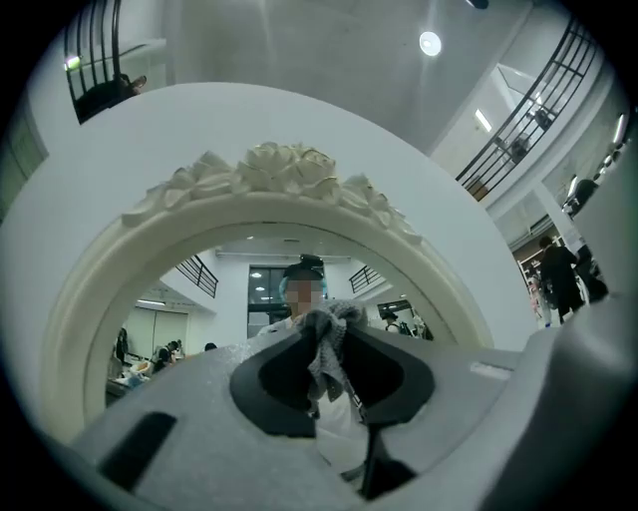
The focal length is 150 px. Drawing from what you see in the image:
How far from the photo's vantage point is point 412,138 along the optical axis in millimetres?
3004

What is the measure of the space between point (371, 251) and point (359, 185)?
7.5 cm

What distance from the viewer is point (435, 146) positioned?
2.793 meters

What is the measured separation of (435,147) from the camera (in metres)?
2.812

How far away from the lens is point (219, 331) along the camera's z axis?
400.1cm

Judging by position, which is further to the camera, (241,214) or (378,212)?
(378,212)

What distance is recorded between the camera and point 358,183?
15.2 centimetres

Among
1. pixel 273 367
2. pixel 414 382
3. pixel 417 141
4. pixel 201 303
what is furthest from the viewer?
pixel 201 303

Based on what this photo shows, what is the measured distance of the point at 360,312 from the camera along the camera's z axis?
0.105m

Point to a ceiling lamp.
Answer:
(429, 43)

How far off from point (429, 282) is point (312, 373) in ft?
0.506

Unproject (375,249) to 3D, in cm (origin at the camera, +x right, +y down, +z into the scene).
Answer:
(6.1, -0.5, 16.6)

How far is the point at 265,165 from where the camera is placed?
124 mm

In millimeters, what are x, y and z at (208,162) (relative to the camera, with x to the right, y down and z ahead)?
(-103, -83, 106)

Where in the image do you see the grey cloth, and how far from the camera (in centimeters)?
(328, 352), 9.6 centimeters

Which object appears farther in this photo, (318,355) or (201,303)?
(201,303)

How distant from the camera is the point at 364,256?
7.08 inches

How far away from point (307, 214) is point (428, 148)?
4745 millimetres

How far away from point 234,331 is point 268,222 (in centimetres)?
548.5
